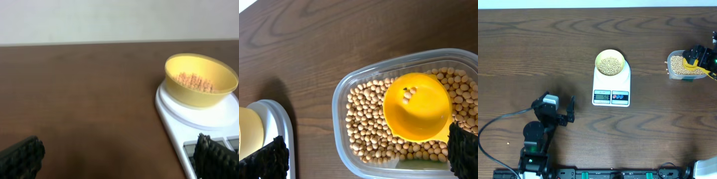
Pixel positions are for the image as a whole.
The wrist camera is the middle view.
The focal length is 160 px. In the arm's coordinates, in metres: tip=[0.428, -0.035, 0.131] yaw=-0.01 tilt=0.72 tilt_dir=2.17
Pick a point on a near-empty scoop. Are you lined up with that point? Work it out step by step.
Near-empty scoop: at (418, 107)
Going straight down, the gripper lands at: (395, 133)
Gap right in the picture ≈ 0.020 m
Gap up in the picture ≈ 0.026 m
Picture right, in the arm's axes = (cos(yaw), sin(yaw)) = (cos(-0.01), sin(-0.01)) = (1.000, -0.010)
Picture up, in the arm's axes = (-sin(yaw), cos(yaw)) = (0.010, 1.000)
Move = gap right × picture right + gap up × picture up = 0.020 × (1.000, -0.010) + 0.026 × (0.010, 1.000) = (0.020, 0.026) m
Goal = tip + move = (0.428, -0.035) + (0.020, 0.026) = (0.448, -0.009) m
Length of the move = √(0.020² + 0.026²) = 0.033 m
Lined up (within 0.02 m)? 0.033 ≥ 0.02, so no
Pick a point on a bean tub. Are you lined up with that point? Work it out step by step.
Bean tub: at (340, 99)
Going straight down, the gripper lands at: (395, 133)
Gap right in the picture ≈ -0.063 m
Gap up in the picture ≈ 0.035 m
Picture right, in the arm's axes = (cos(yaw), sin(yaw)) = (cos(-0.01), sin(-0.01)) = (1.000, -0.010)
Picture up, in the arm's axes = (-sin(yaw), cos(yaw)) = (0.010, 1.000)
Move = gap right × picture right + gap up × picture up = -0.063 × (1.000, -0.010) + 0.035 × (0.010, 1.000) = (-0.063, 0.036) m
Goal = tip + move = (0.428, -0.035) + (-0.063, 0.036) = (0.365, 0.001) m
Length of the move = √((-0.063)² + 0.036²) = 0.073 m
Lined up (within 0.02 m)? 0.073 ≥ 0.02, so no
